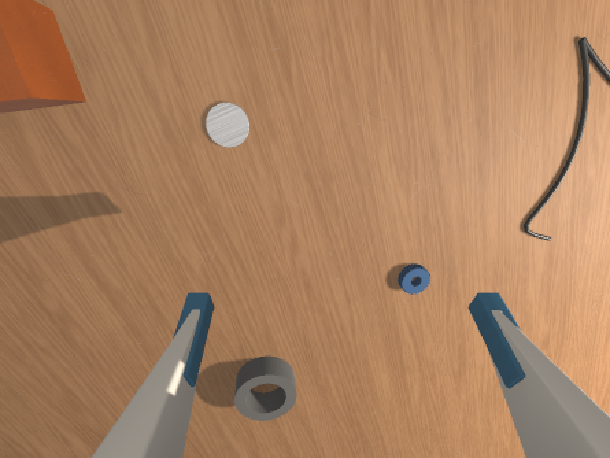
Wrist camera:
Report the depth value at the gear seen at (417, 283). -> 23.1 cm.
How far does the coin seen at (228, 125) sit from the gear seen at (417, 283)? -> 17.9 cm.
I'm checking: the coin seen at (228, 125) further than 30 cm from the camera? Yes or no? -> No.
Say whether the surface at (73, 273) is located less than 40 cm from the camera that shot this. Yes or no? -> Yes.
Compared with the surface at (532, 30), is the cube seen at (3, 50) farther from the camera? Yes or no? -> No.
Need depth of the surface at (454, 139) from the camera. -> 19.8 cm.
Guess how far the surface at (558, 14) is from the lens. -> 18.0 cm.
